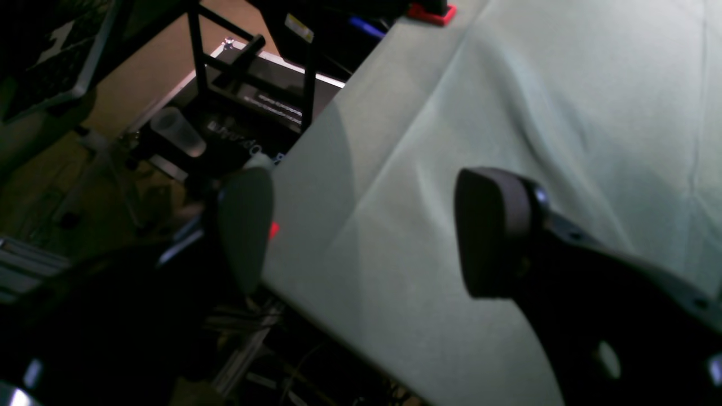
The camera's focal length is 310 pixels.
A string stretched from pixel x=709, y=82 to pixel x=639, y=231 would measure 185 millimeters.
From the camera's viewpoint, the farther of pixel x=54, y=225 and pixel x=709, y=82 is pixel x=54, y=225.
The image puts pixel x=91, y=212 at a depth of 1377 millimeters.
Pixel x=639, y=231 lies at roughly 236 millimeters from the camera.
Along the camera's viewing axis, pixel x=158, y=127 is 847 millimeters out.
